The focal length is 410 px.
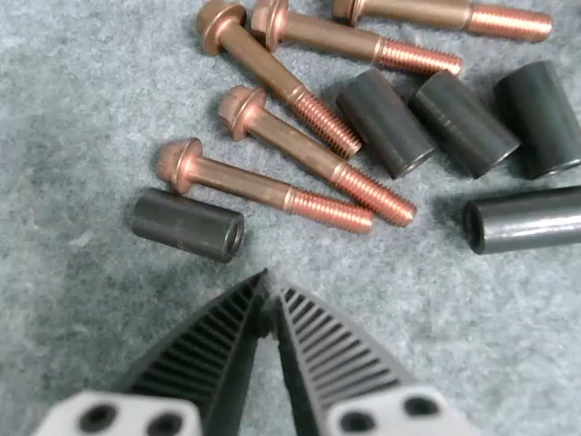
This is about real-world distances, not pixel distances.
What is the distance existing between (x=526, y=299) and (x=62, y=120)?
0.567ft

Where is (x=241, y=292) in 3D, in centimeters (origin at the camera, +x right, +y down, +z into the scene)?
(-1.4, 2.1, 11.8)

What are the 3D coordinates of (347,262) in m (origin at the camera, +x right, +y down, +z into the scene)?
(0.019, 0.015, 0.136)

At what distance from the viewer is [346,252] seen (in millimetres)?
136

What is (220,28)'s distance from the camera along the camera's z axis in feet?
0.464

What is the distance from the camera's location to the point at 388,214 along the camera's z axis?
132 mm

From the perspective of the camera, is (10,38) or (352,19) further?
(10,38)

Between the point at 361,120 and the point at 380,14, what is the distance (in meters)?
0.042

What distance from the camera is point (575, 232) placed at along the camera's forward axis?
116 mm

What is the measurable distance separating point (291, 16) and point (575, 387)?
14.7 cm

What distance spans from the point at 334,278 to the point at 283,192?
0.033m

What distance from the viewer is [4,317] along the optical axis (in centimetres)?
14.7

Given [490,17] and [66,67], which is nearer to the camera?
[490,17]

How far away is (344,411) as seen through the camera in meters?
0.072

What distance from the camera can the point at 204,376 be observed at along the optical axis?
8.7 centimetres

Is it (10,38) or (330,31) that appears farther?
(10,38)

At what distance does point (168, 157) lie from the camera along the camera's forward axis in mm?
135

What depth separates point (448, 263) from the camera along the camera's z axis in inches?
5.17

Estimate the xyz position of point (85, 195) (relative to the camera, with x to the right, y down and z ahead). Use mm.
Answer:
(-74, -8, 150)

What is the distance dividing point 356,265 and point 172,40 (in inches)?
4.19

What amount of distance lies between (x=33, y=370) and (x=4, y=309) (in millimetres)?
24
